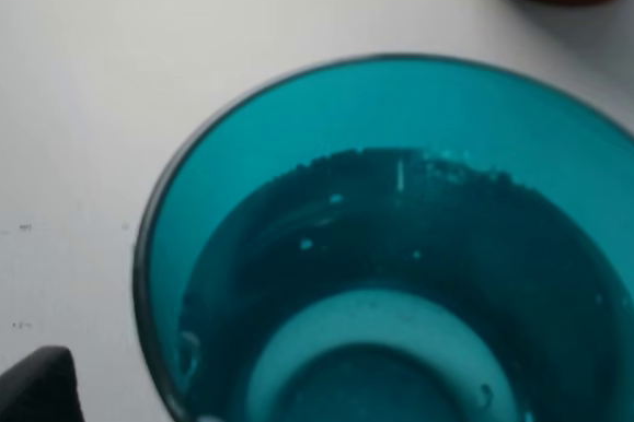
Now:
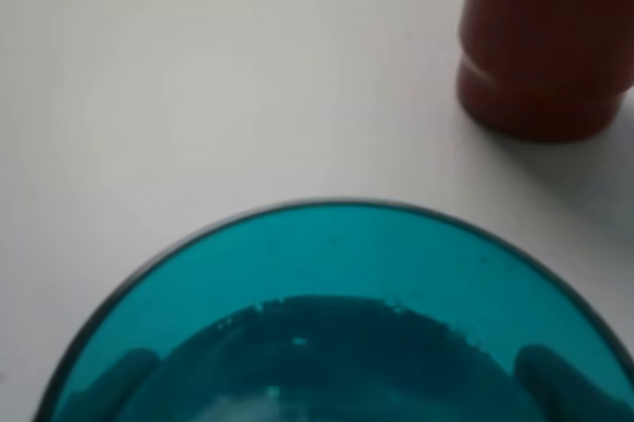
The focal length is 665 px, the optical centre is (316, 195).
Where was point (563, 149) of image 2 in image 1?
[583, 11]
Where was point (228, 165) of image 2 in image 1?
[236, 28]
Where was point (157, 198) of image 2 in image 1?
[164, 61]
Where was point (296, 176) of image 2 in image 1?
[308, 39]
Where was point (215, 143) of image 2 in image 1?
[220, 6]
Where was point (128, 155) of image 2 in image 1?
[130, 17]
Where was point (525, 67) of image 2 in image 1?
out of view
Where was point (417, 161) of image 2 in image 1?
[433, 24]
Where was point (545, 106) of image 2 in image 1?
out of view
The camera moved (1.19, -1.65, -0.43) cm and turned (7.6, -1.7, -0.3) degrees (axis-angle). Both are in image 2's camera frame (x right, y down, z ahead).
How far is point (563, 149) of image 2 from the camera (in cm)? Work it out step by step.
Same point in image 1: (583, 11)
Lens distortion: small
With the camera's turn undone = (583, 11) rotated by (-7.6, 1.7, 0.3) degrees = (599, 103)
Disparity in y = 103 - 149 = -46 px
Pixels from centre = 103 - 195 = -92 px
Depth = (focal length × move down - pixels from centre × move ahead) / disparity = (665 × (-1.65) - (-92) × (-0.43)) / (-46) = (-1097.25 - 39.56) / (-46) = -1136.81 / (-46) = 24.7 cm
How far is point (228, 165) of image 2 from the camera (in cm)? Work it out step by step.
Same point in image 1: (236, 28)
Lens distortion: small
With the camera's turn undone = (236, 28) rotated by (-7.6, 1.7, 0.3) degrees = (258, 119)
Disparity in y = 119 - 165 = -46 px
Pixels from centre = 119 - 195 = -76 px
Depth = (focal length × move down - pixels from centre × move ahead) / disparity = (665 × (-1.65) - (-76) × (-0.43)) / (-46) = (-1097.25 - 32.68) / (-46) = -1129.93 / (-46) = 24.6 cm
